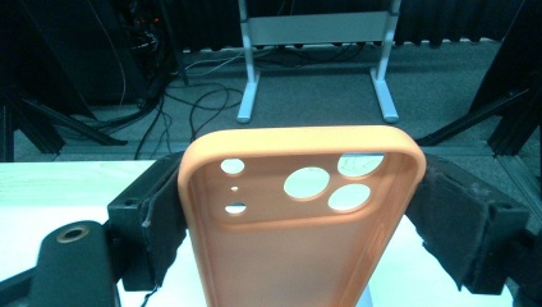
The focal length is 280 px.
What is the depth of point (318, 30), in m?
1.476
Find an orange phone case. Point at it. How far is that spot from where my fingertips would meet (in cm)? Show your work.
Where the fingertips would meet: pixel (292, 169), depth ≈ 11.2 cm
Orange phone case: pixel (288, 252), depth ≈ 10.5 cm
Ahead = object depth − fingertip depth = 10.5 − 11.2 = -0.7 cm
Right of the fingertips ≈ -0.2 cm
Down from the fingertips ≈ 3.1 cm
Total distance = √(ahead² + right² + down²) = √((-0.7)² + (-0.2)² + 3.1²) = 3.2 cm
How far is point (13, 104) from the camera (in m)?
1.185
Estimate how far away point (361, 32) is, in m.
1.476
